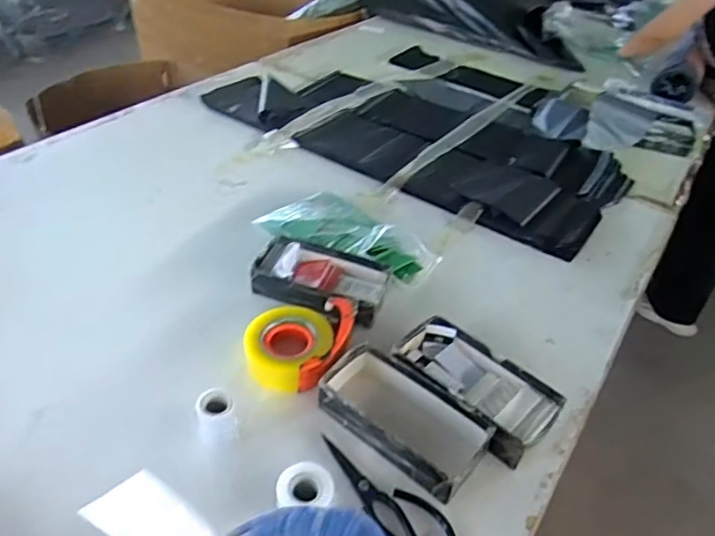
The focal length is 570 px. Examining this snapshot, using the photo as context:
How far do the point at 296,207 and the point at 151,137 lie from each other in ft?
1.339

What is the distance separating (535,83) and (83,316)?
3.914ft

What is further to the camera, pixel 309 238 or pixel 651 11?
pixel 651 11

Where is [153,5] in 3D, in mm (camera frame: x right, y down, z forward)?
(-662, -852, 1861)

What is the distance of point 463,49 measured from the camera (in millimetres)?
1608

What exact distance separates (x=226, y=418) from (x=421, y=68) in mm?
1146

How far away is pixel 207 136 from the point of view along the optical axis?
122.5 cm

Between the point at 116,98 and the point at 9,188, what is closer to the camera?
the point at 9,188

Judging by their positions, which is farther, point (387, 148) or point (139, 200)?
point (387, 148)

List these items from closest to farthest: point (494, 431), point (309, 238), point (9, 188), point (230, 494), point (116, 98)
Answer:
point (230, 494), point (494, 431), point (309, 238), point (9, 188), point (116, 98)

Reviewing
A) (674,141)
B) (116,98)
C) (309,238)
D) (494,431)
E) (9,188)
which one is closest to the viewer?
(494,431)

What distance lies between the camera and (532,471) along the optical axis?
0.730 metres

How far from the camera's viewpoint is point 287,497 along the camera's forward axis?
61.4 cm

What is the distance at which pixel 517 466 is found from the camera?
0.731 m

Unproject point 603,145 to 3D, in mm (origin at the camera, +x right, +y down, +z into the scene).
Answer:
(550, -273, 1291)

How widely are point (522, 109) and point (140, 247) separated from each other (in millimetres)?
928

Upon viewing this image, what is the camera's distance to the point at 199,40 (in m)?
1.903

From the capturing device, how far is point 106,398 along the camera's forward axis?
74.7 centimetres

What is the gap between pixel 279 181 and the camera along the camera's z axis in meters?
1.138

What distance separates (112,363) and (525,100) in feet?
3.703

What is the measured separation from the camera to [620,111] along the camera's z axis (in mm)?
1221

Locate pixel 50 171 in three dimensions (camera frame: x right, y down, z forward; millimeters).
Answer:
(-598, -188, 1115)

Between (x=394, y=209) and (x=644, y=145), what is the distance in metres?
0.598
